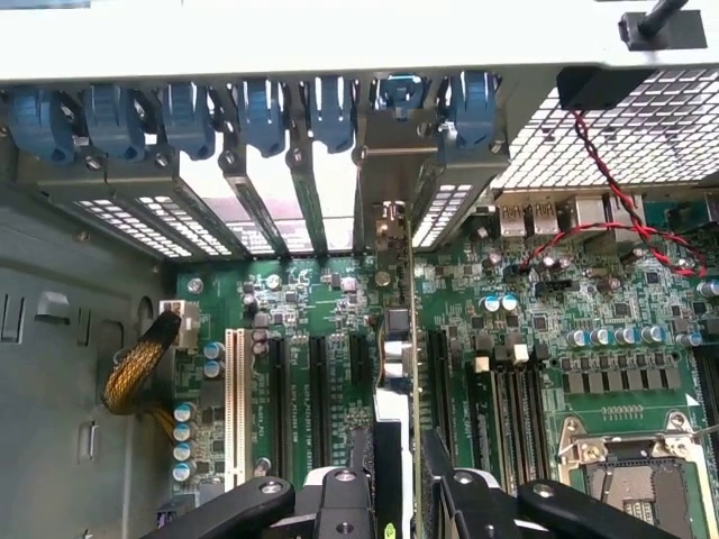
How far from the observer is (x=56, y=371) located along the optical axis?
0.487 ft

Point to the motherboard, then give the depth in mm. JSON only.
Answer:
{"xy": [538, 337], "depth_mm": 235}

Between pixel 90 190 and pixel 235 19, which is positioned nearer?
pixel 235 19

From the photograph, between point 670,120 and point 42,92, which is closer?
point 42,92

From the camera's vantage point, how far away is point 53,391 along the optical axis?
14.6cm

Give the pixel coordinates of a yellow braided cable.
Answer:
(140, 365)

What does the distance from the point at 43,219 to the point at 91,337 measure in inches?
1.96

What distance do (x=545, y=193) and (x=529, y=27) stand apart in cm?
13.4

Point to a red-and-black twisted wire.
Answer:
[634, 228]

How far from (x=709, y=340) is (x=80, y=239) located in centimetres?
30.5

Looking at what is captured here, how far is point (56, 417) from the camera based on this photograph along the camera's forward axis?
14.8 cm

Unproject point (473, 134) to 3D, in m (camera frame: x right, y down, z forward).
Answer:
(0.033, -0.041, 0.128)

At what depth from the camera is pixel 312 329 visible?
0.762ft

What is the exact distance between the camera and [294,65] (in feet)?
0.309

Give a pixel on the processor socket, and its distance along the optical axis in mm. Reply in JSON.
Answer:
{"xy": [628, 489], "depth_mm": 219}

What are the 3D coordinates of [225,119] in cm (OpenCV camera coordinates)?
(-4.0, -4.6, 13.2)

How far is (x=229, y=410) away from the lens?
0.211 metres

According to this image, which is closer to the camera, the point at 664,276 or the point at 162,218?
the point at 162,218

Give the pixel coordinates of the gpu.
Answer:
[400, 337]

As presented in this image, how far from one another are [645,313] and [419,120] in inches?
7.30

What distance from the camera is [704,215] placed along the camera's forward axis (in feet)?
0.752

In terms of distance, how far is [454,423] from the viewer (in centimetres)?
22.4
